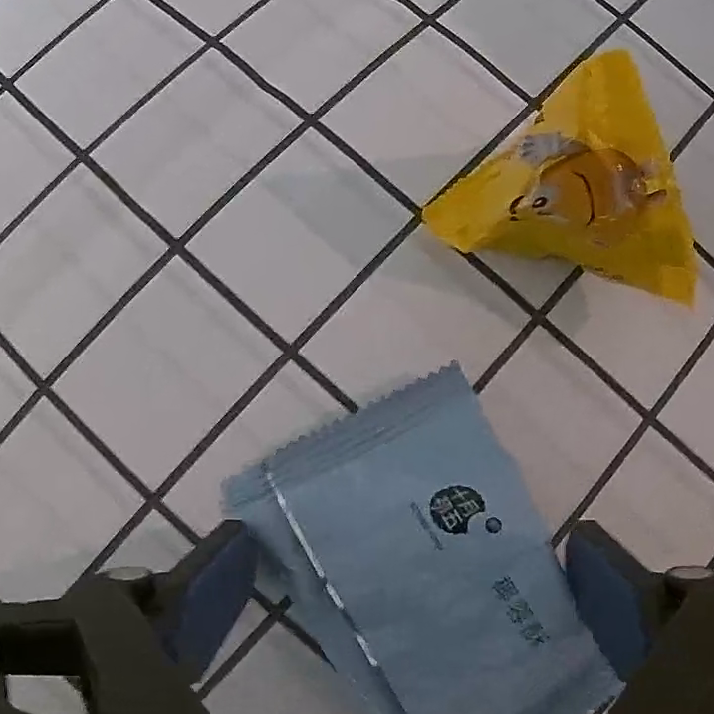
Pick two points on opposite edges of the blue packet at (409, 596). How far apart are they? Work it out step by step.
Physical size: about 5.1 cm
Edge pixels: (321, 648), (543, 519)
Apparent size = sqrt((543 - 321)^2 + (648 - 519)^2) = 257 px
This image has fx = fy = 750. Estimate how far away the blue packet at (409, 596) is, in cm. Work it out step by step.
Distance from the camera = focal length * physical size / apparent size = 750 * 5.1 / 257 = 14.9 cm
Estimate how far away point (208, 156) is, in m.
0.176
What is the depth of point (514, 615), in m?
0.135
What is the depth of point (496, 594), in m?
0.136
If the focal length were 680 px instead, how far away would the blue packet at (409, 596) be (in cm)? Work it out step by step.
Distance from the camera = focal length * physical size / apparent size = 680 * 5.1 / 257 = 13.5 cm
